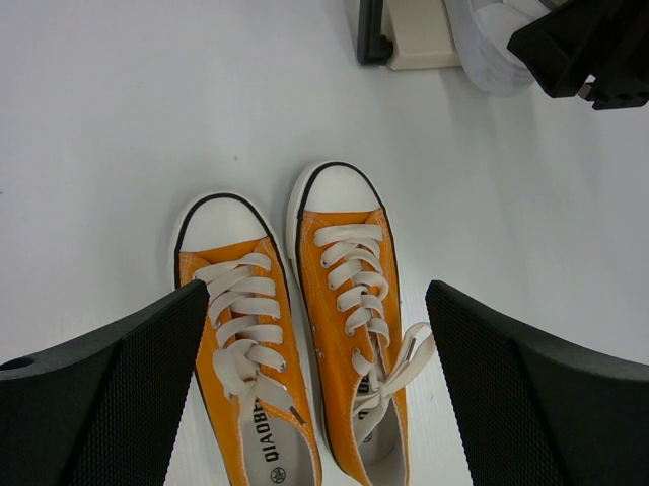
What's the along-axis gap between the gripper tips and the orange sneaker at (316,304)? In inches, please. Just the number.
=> 2.9
